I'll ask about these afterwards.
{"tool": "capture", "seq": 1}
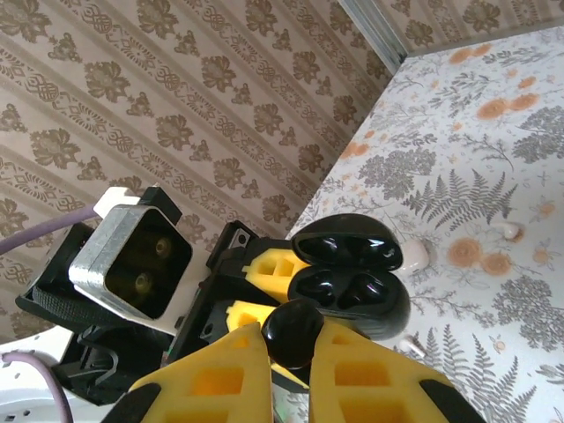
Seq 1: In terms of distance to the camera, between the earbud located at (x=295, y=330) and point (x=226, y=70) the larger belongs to point (x=226, y=70).
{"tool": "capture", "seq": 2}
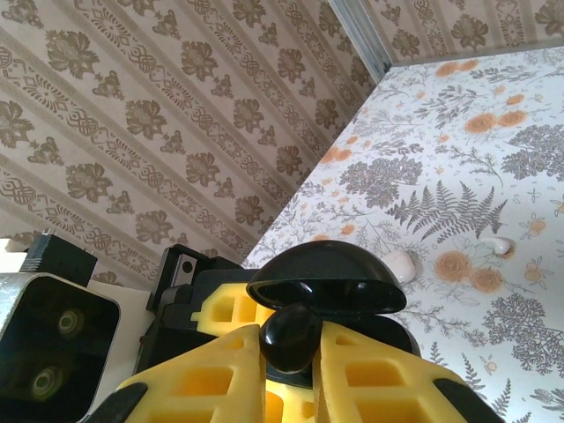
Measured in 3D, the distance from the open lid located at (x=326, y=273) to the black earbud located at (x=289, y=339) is 0.02 meters.
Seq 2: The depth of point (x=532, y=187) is 0.40 meters.
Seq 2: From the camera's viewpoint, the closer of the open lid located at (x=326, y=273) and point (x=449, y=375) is point (x=449, y=375).
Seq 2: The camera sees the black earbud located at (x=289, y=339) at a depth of 0.08 meters.
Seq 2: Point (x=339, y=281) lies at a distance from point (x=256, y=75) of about 0.65 meters.
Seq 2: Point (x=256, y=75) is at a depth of 0.68 meters.
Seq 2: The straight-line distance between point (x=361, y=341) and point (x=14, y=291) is 0.10 meters.
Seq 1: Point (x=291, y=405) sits 0.48 meters from the camera.
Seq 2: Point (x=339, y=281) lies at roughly 0.09 meters from the camera.
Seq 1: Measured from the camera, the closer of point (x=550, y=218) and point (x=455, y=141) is point (x=550, y=218).
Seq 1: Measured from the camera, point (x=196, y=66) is 0.64 meters away.
